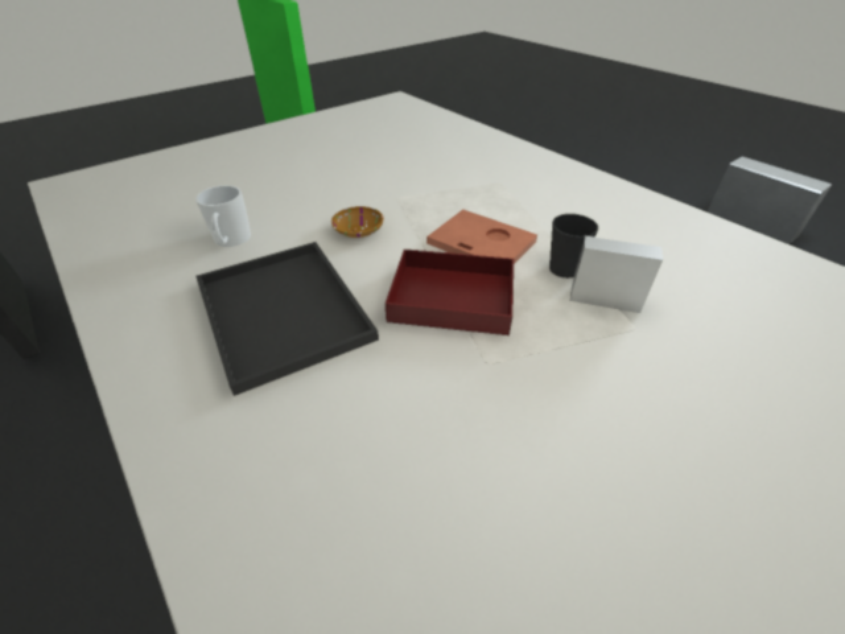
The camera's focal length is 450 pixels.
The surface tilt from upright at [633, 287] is 0 degrees.
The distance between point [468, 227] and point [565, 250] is 22.4 centimeters.
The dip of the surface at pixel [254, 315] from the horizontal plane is 0 degrees.
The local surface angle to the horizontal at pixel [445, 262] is 90 degrees.
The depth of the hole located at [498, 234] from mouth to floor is 1.0 centimeters.
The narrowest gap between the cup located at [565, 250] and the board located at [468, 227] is 5.3 centimeters.
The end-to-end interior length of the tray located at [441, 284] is 19.6 centimeters.
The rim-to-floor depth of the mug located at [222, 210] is 9.5 centimeters.
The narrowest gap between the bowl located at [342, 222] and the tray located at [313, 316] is 5.0 centimeters.
